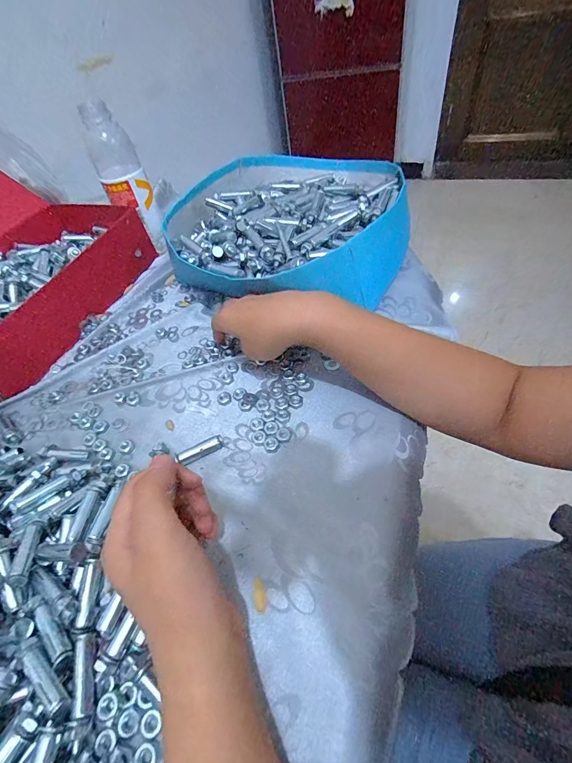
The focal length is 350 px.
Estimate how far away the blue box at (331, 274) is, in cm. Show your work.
Opposite edges: (165, 215), (409, 238)
Physical size: about 32.6 cm
Size in pixels = sqrt((409 - 165)^2 + (238 - 215)^2) = 245 px
Distance from the camera = focal length * physical size / size in pixels = 350 * 32.6 / 245 = 46.6 cm
